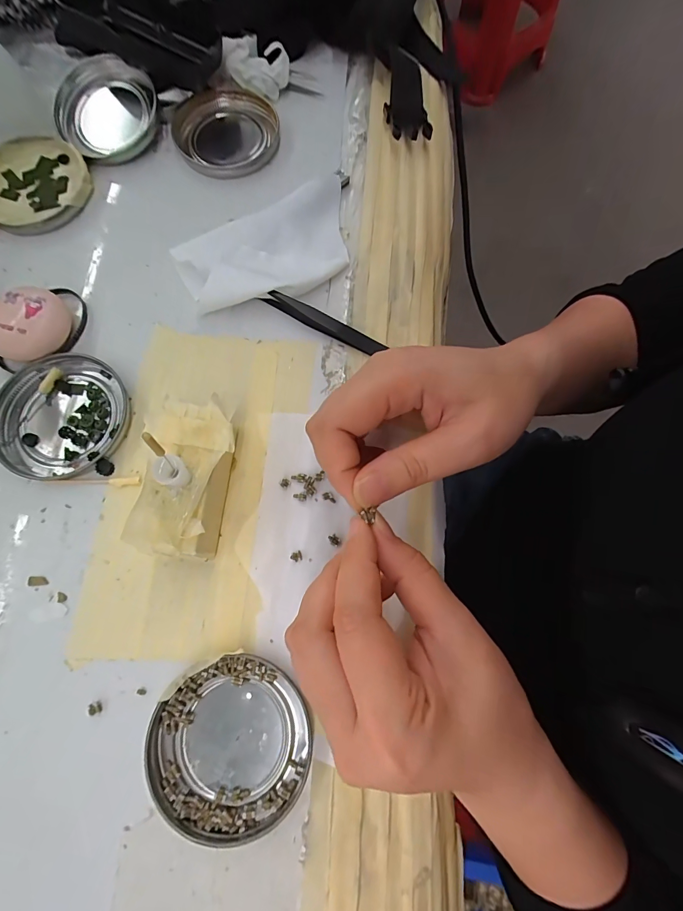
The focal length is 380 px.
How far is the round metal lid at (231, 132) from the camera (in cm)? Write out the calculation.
Edges: (170, 132), (280, 132)
Actual size: about 8.3 cm
Size in the image = 280 - 170 = 110 px
Depth = focal length * actual size / size in the image = 380 * 8.3 / 110 = 28.7 cm
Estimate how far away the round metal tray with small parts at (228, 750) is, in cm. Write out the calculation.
Edges: (230, 653), (230, 847)
Actual size: about 9.8 cm
Size in the image = 847 - 653 = 194 px
Depth = focal length * actual size / size in the image = 380 * 9.8 / 194 = 19.2 cm
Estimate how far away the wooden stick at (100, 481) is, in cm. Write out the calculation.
Edges: (48, 482), (140, 479)
Actual size: about 5.5 cm
Size in the image = sqrt((140 - 48)^2 + (482 - 479)^2) = 92 px
Depth = focal length * actual size / size in the image = 380 * 5.5 / 92 = 22.7 cm
